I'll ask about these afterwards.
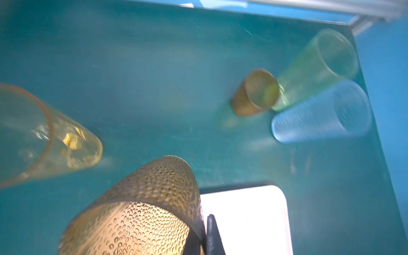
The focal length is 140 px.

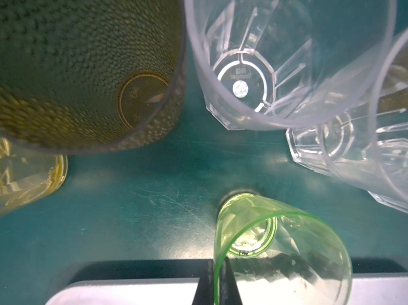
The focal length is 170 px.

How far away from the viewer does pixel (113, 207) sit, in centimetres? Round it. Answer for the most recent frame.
15
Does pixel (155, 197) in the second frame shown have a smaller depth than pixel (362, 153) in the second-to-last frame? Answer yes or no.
Yes
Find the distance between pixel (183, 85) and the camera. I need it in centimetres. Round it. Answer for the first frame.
30
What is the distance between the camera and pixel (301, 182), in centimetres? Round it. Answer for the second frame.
16
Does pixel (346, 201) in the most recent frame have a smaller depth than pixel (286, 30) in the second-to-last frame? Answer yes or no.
Yes
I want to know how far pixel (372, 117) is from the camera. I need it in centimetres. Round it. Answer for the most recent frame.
7
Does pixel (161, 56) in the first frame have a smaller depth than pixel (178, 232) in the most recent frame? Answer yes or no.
No
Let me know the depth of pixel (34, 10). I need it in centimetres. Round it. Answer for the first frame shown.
25
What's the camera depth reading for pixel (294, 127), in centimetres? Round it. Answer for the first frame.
27
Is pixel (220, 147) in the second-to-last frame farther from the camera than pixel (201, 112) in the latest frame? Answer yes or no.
Yes
